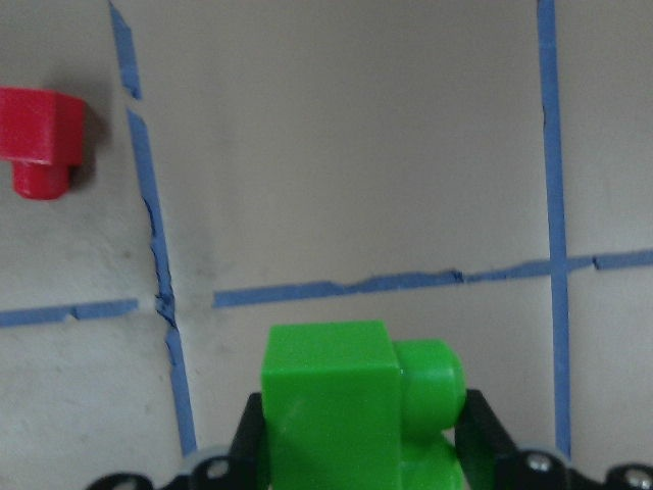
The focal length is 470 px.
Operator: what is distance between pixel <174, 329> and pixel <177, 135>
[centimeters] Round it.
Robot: 12 cm
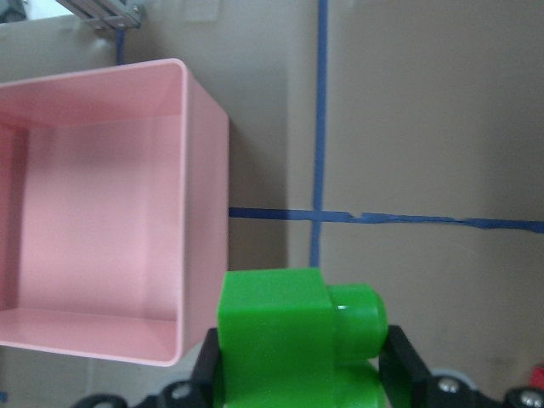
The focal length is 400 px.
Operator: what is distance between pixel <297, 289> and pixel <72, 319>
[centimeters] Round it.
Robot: 38 cm
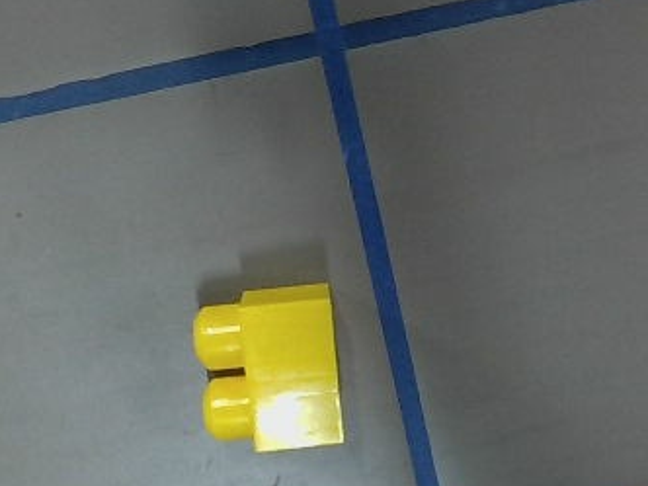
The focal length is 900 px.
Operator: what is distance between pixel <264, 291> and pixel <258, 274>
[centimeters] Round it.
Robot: 1 cm
